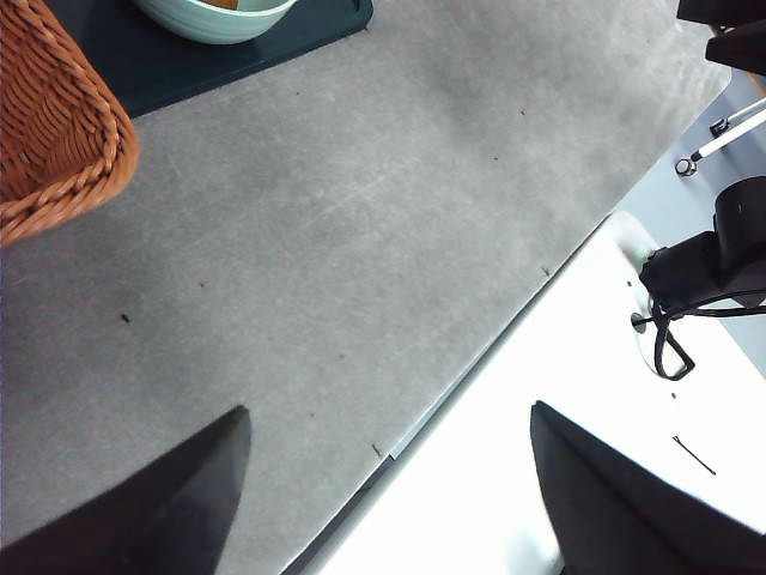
Estimate how far the bowl @ (214, 22) sits to the left or right of the gripper tips. Report lengths in meters. Answer: left: 0.101 meters
quick one: wrist camera frame, up or down for the fingers to point at the bowl @ (214, 22) Answer: up
If the end effector travels 0.53 meters straight along where it's pointed, does it stop short of the bowl @ (214, 22)? Return a boolean. Answer: false
